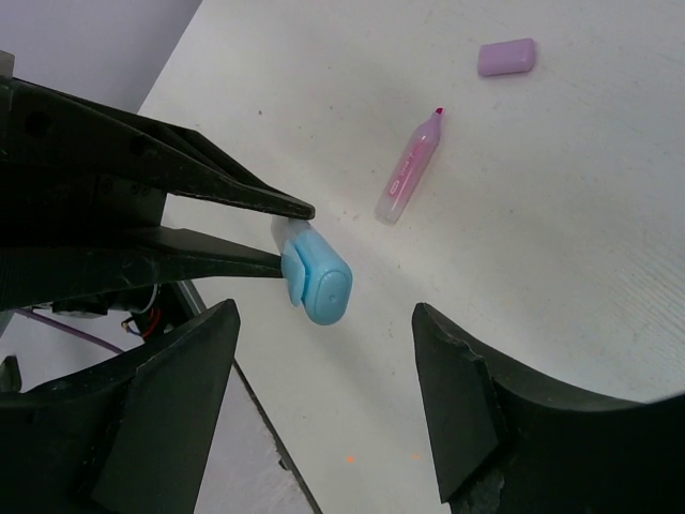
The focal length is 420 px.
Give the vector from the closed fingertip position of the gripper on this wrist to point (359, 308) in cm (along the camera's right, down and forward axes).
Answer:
(2.1, 2.4, 22.7)

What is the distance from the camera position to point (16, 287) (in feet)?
0.439

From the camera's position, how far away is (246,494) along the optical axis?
0.415 m

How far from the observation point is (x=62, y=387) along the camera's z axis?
0.071 meters

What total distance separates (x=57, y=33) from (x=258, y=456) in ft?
2.043

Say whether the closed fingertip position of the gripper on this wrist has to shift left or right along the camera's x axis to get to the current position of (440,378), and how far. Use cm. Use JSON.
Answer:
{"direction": "right", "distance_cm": 3.2}

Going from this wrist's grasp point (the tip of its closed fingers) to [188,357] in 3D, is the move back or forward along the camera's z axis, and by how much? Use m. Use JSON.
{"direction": "back", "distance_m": 0.048}

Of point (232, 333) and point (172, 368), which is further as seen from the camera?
point (232, 333)

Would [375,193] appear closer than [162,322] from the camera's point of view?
Yes

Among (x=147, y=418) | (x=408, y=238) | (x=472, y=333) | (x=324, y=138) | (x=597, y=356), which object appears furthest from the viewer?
(x=324, y=138)

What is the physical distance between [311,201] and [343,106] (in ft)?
0.331

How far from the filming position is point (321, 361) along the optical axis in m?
0.390

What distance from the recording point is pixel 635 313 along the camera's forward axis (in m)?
0.263

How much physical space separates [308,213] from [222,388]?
0.092 m

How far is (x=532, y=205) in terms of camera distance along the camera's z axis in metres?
0.307

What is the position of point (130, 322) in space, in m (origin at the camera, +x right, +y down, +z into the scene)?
(-0.290, 0.081, 0.568)

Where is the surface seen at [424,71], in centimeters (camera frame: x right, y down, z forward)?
(7.3, -17.3, 37.6)

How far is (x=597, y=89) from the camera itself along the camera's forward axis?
29.4 centimetres

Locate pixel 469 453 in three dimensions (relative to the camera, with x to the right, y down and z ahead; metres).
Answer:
(0.026, 0.039, 0.086)

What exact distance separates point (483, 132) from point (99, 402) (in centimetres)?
33.7

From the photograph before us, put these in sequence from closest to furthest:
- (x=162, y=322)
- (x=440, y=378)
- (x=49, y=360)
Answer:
(x=440, y=378)
(x=162, y=322)
(x=49, y=360)

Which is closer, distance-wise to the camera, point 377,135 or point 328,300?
point 328,300

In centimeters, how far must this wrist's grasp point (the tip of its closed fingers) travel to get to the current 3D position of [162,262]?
7.1

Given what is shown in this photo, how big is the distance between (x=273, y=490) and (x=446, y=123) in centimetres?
37.2

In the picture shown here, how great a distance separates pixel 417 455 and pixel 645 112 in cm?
29.3

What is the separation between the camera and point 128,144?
0.147 m

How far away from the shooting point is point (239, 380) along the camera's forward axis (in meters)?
0.443
